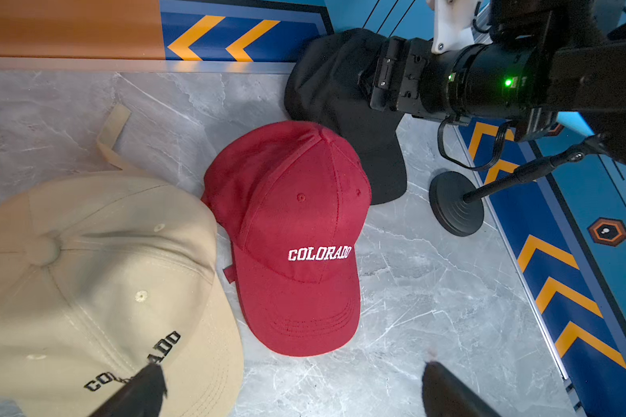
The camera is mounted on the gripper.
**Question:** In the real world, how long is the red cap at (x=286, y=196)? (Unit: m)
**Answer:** I make the red cap at (x=286, y=196) about 0.253 m.

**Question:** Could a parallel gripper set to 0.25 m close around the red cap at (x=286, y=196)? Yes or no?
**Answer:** Yes.

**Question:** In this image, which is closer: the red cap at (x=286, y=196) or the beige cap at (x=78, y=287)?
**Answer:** The beige cap, it seems.

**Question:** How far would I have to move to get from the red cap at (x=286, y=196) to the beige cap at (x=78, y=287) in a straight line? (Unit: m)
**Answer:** Approximately 0.170 m.

